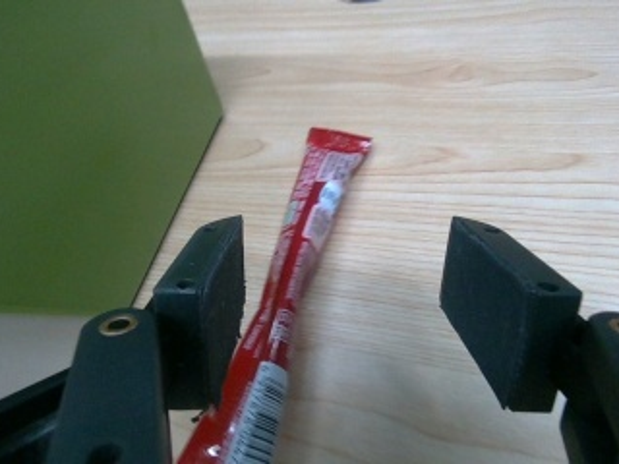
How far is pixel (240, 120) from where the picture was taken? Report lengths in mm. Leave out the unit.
216
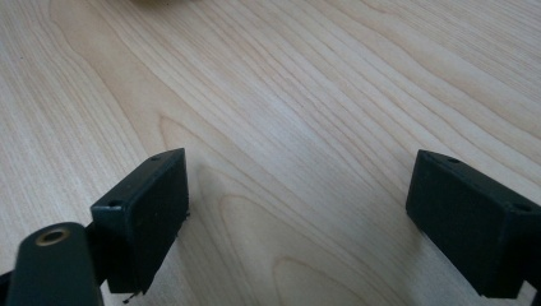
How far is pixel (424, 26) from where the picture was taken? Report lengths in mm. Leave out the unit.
146
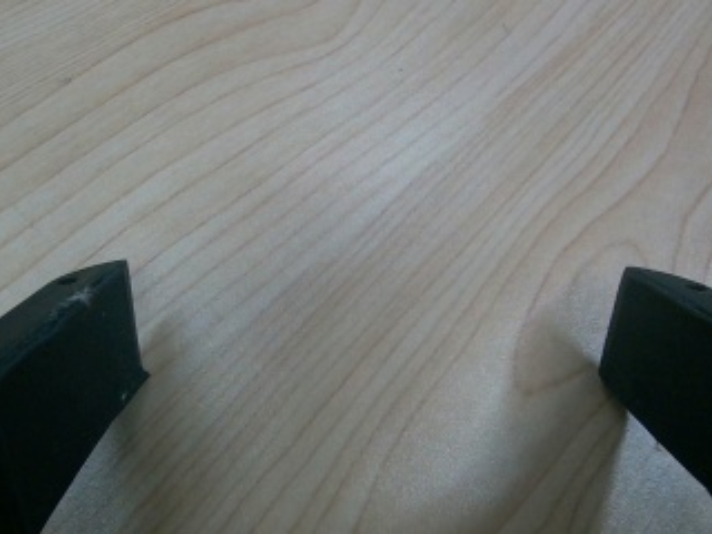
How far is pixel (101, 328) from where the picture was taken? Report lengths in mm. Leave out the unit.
72
